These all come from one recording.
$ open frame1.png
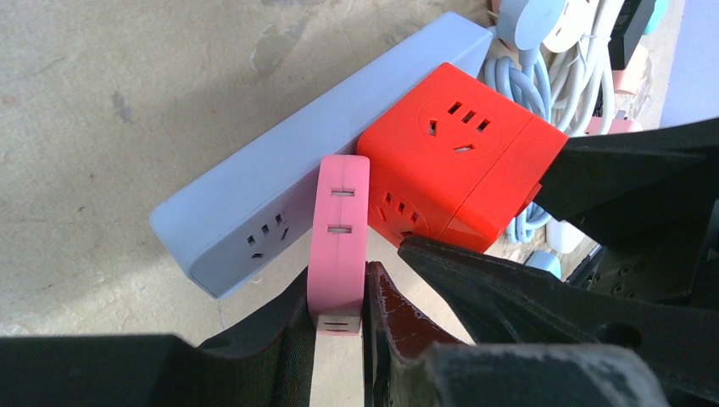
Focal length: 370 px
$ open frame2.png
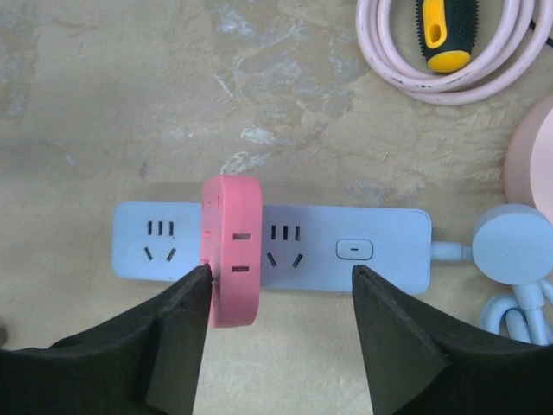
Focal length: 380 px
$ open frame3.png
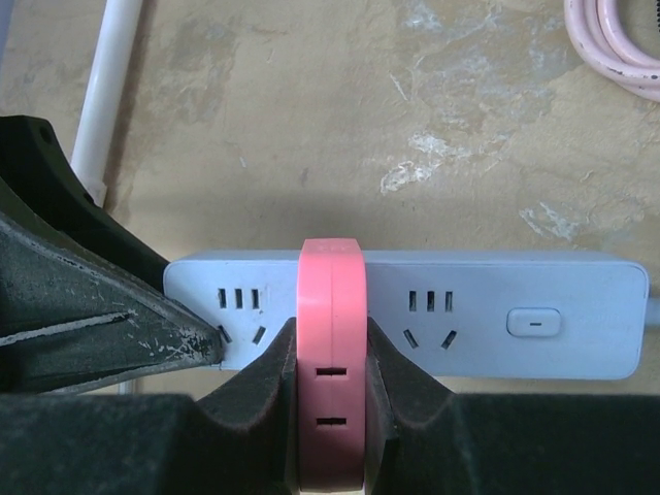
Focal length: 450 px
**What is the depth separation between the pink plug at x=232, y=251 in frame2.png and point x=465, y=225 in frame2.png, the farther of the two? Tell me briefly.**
Approximately 2.3 inches.

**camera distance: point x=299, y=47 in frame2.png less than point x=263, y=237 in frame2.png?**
No.

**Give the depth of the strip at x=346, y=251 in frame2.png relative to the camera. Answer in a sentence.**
The camera is 7.5 inches from the strip at x=346, y=251 in frame2.png.

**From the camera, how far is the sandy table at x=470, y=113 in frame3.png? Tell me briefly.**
Maybe 8.7 inches.

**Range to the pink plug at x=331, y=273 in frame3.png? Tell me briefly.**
4.2 inches, roughly.

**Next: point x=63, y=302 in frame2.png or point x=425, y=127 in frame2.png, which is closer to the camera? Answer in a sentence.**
Point x=425, y=127 in frame2.png is the nearer one.

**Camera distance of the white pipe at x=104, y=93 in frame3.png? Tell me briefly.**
Looks like 14.2 inches.

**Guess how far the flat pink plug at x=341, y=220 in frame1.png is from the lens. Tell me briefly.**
Looks like 4.3 inches.

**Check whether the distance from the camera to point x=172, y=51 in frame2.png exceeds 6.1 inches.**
Yes.

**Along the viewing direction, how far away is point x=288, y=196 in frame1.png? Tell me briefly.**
Approximately 5.0 inches.

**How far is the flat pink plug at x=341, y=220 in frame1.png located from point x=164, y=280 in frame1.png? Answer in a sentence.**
It's about 3.7 inches.

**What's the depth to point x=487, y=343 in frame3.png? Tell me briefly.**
6.4 inches from the camera.

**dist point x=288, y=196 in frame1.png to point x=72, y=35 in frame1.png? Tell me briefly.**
About 3.3 inches.

